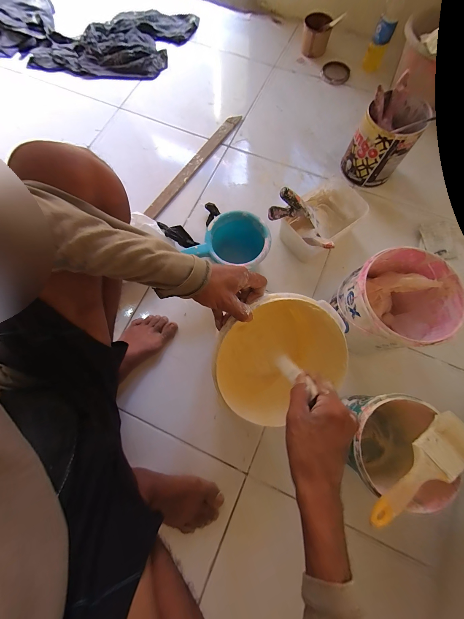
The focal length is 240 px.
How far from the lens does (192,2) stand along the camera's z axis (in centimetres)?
99.5

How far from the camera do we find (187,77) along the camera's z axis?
849mm

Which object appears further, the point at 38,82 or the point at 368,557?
the point at 38,82

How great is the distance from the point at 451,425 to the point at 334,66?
115.6 cm

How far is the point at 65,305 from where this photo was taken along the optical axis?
0.309m

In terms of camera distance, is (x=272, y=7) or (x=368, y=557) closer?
(x=368, y=557)

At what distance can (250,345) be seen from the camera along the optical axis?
50.4cm

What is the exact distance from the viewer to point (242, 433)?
1.737 feet

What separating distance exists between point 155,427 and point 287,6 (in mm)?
1686

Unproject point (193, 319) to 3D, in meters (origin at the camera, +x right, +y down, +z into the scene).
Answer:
(-0.098, 0.024, 0.601)

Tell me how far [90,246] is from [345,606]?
1.200 feet

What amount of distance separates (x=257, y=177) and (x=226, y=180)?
9.8cm

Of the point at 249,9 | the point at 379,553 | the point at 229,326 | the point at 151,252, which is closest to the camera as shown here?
the point at 151,252

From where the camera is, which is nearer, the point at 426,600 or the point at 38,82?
the point at 426,600

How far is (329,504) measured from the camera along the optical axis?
216mm

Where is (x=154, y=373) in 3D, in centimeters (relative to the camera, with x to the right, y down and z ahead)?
(-18.7, 15.3, 56.6)

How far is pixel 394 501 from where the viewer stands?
344 mm

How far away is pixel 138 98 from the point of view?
2.681ft

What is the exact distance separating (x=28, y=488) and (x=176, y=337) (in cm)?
38.0

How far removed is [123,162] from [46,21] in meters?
0.739

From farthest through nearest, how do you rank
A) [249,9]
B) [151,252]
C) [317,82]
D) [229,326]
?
[249,9]
[317,82]
[229,326]
[151,252]

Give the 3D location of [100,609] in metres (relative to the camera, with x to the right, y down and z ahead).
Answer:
(-0.126, 0.286, 0.225)

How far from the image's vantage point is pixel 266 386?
0.458 m
